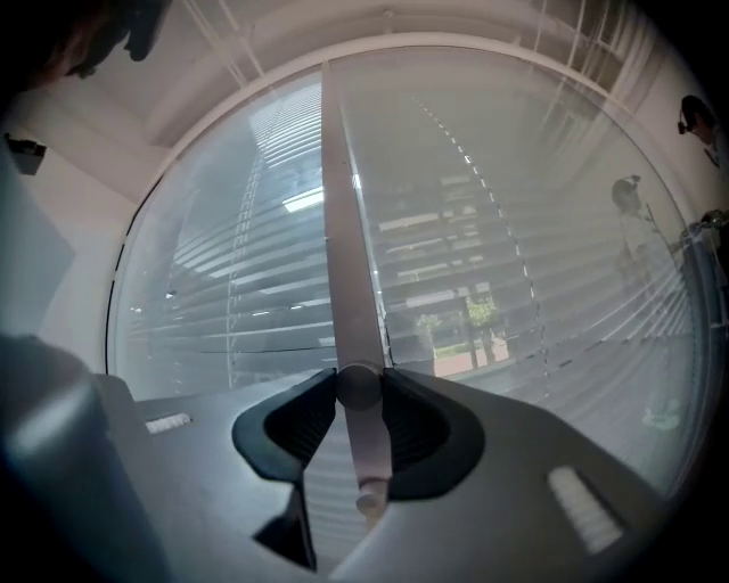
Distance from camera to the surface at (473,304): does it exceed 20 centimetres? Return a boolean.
False
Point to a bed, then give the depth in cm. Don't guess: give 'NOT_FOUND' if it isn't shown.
NOT_FOUND
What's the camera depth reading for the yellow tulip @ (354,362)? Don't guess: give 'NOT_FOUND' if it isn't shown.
NOT_FOUND
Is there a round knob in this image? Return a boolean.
True
